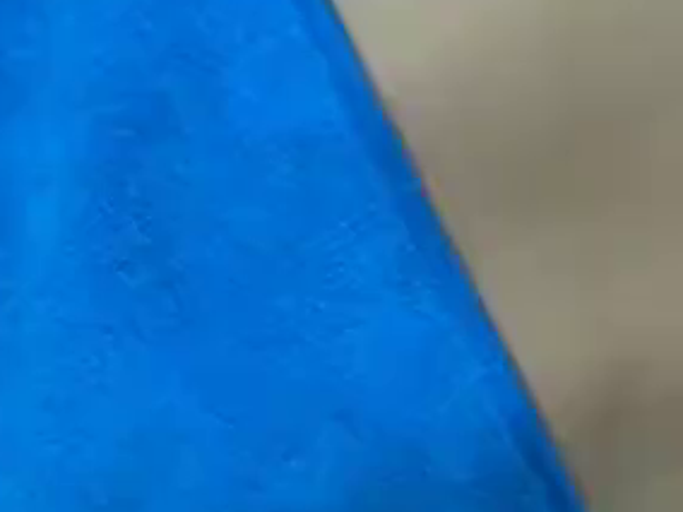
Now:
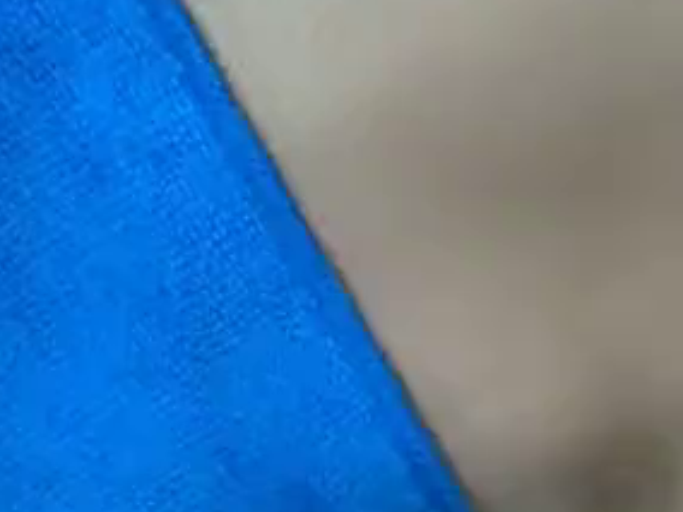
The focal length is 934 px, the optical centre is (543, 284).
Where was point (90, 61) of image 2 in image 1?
[250, 58]
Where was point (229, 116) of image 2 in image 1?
[373, 111]
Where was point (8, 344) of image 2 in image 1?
[159, 311]
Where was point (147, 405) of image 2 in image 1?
[281, 369]
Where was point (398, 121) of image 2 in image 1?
[522, 119]
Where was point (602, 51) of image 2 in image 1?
out of view
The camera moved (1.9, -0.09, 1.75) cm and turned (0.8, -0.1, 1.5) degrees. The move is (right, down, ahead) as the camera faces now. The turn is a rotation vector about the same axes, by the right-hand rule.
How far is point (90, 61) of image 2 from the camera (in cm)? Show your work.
Same point in image 1: (250, 58)
Lens distortion: small
Without the rotation = (250, 58) rotated by (-0.8, 0.1, -1.5) degrees = (247, 80)
Disparity in x = 247 - 90 = 157 px
Pixels from centre = 247 - 543 = -296 px
Depth = (focal length · move right - pixels from centre · move ahead) / disparity = (934 · 1.9 - (-296) · 1.75) / 157 = (1774.6 - (-518)) / 157 = 2292.6 / 157 = 14.6 cm
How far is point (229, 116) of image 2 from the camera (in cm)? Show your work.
Same point in image 1: (373, 111)
Lens distortion: small
Without the rotation = (373, 111) rotated by (-0.8, 0.1, -1.5) degrees = (371, 129)
Disparity in x = 371 - 229 = 142 px
Pixels from centre = 371 - 543 = -172 px
Depth = (focal length · move right - pixels from centre · move ahead) / disparity = (934 · 1.9 - (-172) · 1.75) / 142 = (1774.6 - (-301)) / 142 = 2075.6 / 142 = 14.6 cm
